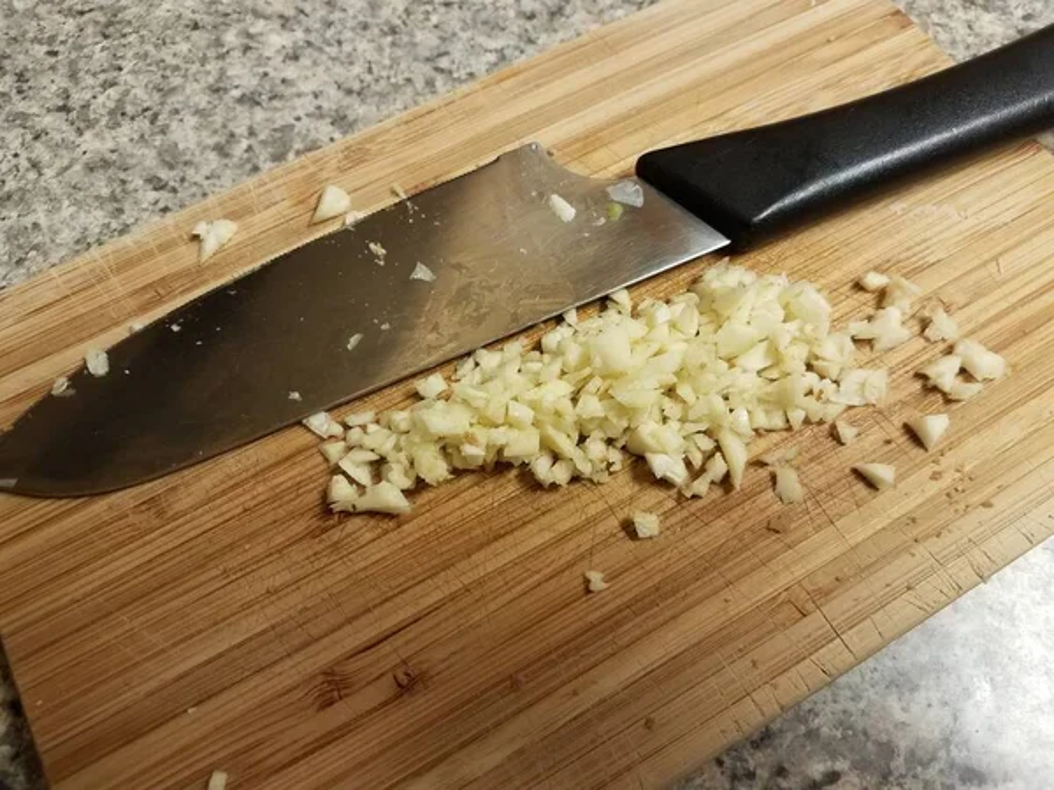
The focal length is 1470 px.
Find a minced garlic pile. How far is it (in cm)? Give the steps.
Pixel: (642, 394)
Edges: (325, 457), (1000, 357)
Size in the image = √((1000 - 325)² + (457 - 357)²) = 682 px
True size ≈ 12.5 cm
Distance from the camera = focal length · true size / size in the image = 1470 · 12.5 / 682 = 26.9 cm
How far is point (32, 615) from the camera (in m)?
0.258
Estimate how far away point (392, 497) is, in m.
0.262
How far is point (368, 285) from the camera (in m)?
0.279
